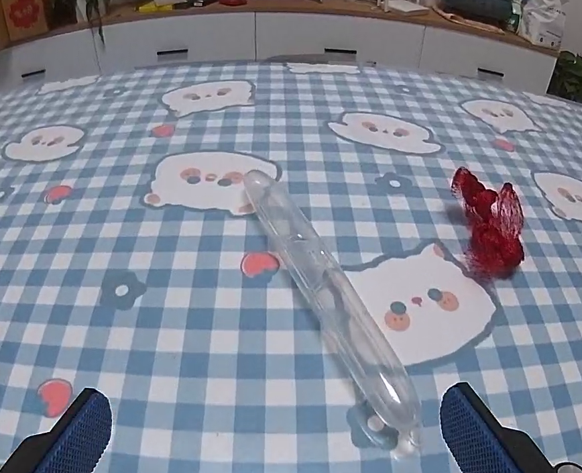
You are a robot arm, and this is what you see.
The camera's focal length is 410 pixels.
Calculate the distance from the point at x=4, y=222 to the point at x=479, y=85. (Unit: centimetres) About 57.6 cm, straight-line.
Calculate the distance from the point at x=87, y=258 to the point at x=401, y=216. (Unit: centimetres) About 22.1 cm, straight-line.
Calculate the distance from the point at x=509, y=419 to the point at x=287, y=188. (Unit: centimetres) About 21.9 cm, straight-line.
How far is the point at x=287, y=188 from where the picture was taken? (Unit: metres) Approximately 0.309 m.
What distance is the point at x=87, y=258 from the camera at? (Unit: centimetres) Estimated at 25.3 cm.
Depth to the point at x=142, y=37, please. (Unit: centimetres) Depth: 123.7 cm.
